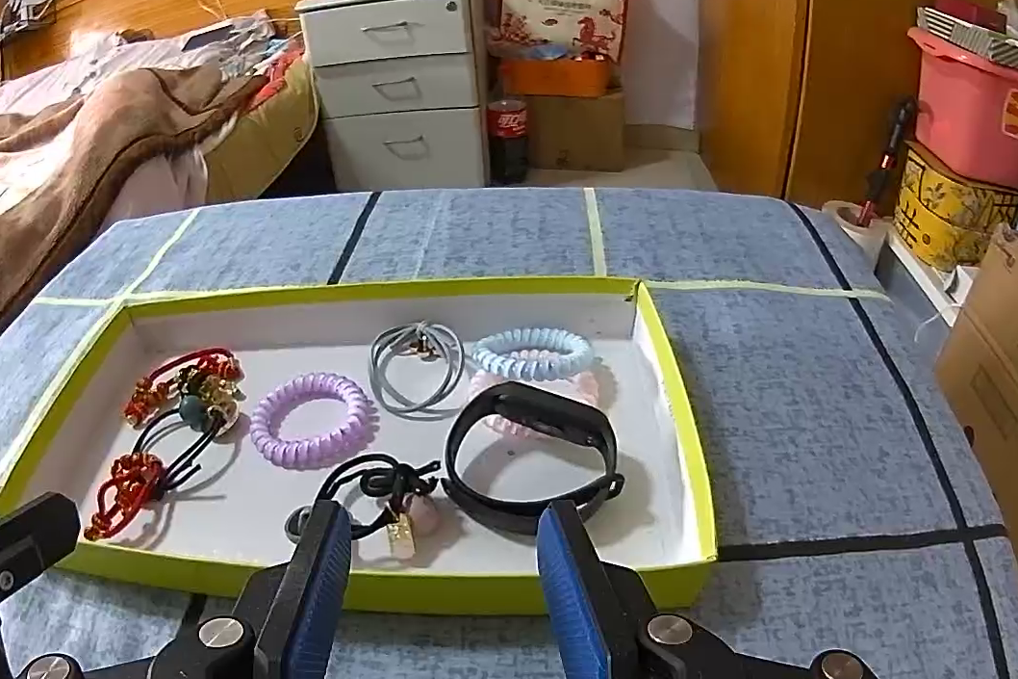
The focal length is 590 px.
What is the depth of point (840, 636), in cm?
15.6
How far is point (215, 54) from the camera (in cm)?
128.7
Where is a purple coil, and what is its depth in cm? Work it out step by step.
Pixel: (318, 452)
Edge pixels: (257, 450), (367, 394)
Apparent size = sqrt((367 - 257)**2 + (450 - 394)**2) = 123 px
Actual size ~ 5.4 cm
Depth = focal length * actual size / apparent size = 590 * 5.4 / 123 = 25.9 cm
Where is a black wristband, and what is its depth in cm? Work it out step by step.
Pixel: (547, 412)
Edge pixels: (516, 534), (554, 392)
Apparent size = sqrt((554 - 516)**2 + (534 - 392)**2) = 147 px
Actual size ~ 5.4 cm
Depth = focal length * actual size / apparent size = 590 * 5.4 / 147 = 21.7 cm
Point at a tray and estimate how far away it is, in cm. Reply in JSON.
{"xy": [221, 530], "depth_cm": 22.0}
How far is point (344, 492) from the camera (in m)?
0.229
